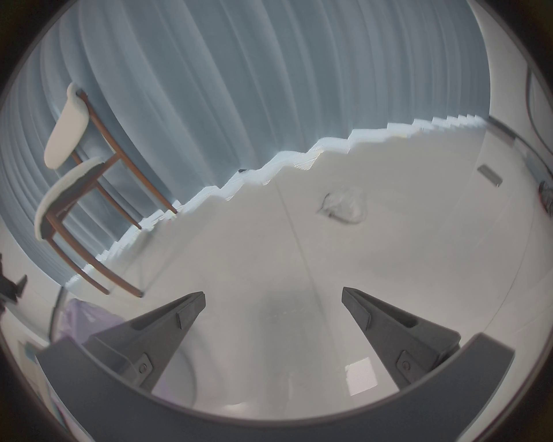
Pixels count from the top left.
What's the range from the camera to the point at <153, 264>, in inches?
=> 18.8 in.
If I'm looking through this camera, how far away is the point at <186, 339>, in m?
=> 0.259 m.
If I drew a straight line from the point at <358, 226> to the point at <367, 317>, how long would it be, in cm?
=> 30.1 cm.
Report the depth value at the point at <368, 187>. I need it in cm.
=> 39.0 cm.
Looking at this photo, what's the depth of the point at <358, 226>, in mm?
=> 325 mm.
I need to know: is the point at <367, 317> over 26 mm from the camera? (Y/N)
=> Y.
